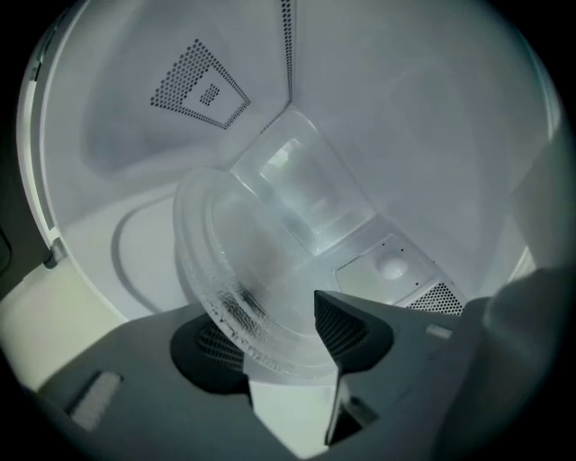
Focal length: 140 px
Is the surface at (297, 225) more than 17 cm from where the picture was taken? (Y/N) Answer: Y.
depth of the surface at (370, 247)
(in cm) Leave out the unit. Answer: 22.1
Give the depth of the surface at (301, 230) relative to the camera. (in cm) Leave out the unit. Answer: 30.7
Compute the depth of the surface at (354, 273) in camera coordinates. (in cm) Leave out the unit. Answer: 21.1
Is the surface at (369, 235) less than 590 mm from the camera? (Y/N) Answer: Y.
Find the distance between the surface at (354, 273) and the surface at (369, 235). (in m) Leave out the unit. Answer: 0.085
